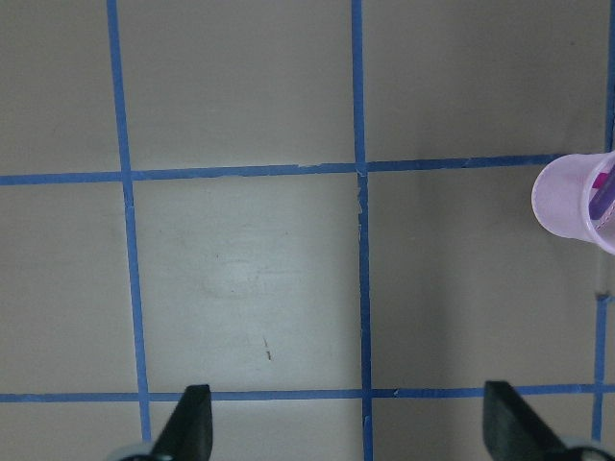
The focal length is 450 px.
- Say the depth of the cup at (577, 206).
- Roughly 0.360 m from the viewpoint.
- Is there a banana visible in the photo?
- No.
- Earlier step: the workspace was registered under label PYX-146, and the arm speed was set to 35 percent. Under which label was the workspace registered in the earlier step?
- The workspace was registered under label PYX-146.
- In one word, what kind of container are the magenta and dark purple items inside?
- Cup
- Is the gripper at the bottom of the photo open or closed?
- It is open.
